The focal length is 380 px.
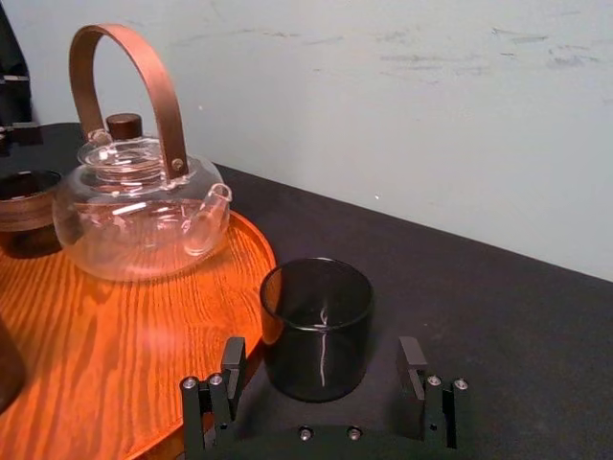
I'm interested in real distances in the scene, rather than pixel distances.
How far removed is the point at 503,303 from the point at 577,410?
0.310 ft

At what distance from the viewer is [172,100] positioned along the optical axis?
26.3cm

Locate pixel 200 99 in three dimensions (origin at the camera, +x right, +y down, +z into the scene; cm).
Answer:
(-15.7, -19.9, 54.6)

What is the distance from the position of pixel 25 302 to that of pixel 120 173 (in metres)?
0.126

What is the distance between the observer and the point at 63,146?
0.649m

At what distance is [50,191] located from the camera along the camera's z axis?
33.0 cm

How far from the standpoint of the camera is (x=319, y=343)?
0.197 metres

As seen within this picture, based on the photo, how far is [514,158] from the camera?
33.7 cm

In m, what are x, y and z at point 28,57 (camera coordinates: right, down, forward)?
(-0.612, -0.389, 0.817)

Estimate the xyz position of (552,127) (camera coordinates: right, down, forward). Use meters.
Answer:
(0.203, -0.090, 0.312)

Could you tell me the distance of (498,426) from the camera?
8.10 inches

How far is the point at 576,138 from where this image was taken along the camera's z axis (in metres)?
0.305

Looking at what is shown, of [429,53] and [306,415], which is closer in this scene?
[306,415]

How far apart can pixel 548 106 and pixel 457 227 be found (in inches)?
5.40

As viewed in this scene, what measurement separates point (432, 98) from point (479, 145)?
0.063 meters

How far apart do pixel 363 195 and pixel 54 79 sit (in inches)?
29.41

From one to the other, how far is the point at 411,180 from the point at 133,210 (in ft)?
0.900

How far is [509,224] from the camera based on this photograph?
36.3cm

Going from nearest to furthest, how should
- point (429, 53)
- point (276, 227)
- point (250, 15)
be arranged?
point (429, 53) < point (276, 227) < point (250, 15)

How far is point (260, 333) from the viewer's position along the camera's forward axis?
26.1 centimetres

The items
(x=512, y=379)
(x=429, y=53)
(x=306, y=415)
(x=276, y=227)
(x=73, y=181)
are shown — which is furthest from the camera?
(x=276, y=227)

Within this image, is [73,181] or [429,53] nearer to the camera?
[73,181]

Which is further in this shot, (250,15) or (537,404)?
(250,15)
